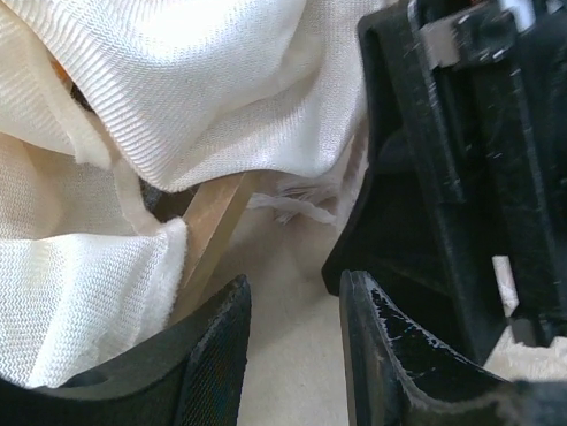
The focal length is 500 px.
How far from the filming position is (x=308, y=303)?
233mm

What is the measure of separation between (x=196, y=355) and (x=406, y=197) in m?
0.083

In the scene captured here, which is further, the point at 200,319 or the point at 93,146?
the point at 93,146

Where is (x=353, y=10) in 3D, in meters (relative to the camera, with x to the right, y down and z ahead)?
(0.021, -0.059, 0.142)

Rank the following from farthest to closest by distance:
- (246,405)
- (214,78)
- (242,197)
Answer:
(246,405)
(242,197)
(214,78)

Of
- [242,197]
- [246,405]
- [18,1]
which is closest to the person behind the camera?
[18,1]

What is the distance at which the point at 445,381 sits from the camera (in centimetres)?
7.1

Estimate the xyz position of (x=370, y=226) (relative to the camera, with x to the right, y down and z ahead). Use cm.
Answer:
(2.9, 0.4, 16.2)

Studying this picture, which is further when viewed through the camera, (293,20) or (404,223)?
(404,223)

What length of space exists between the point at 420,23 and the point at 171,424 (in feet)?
0.293

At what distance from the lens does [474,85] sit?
0.104 meters

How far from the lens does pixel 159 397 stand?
0.214ft

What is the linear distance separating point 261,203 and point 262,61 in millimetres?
125

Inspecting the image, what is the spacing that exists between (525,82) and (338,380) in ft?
0.541

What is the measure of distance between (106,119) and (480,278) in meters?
0.103

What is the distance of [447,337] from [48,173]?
0.399 feet

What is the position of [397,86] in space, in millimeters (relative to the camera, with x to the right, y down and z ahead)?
(27, -29, 113)

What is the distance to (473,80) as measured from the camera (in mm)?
104

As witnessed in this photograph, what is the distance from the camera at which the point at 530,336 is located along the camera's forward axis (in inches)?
4.94

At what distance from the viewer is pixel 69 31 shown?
0.312 ft

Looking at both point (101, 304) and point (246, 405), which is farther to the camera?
point (246, 405)

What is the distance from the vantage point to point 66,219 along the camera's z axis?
0.141 m

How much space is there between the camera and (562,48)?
11.2cm
